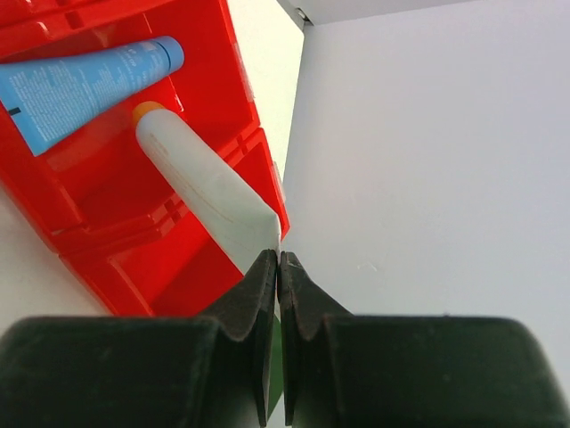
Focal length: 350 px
<question>What distance separates the red bin near <134, 259> from the camera in cm?</question>
<answer>Approximately 29.9 cm.</answer>
<question>For pixel <387, 23> and pixel <476, 202>, how much farther from the camera is the first in cm?</question>
<answer>7.1 cm.</answer>
<question>Who is nearer to the camera, pixel <478, 277> or pixel <164, 203>?</question>
<answer>Pixel <164, 203> is nearer.</answer>
<question>How far away does pixel <165, 205> sit from the point where this was shot in cm?</question>
<answer>22.2 cm.</answer>
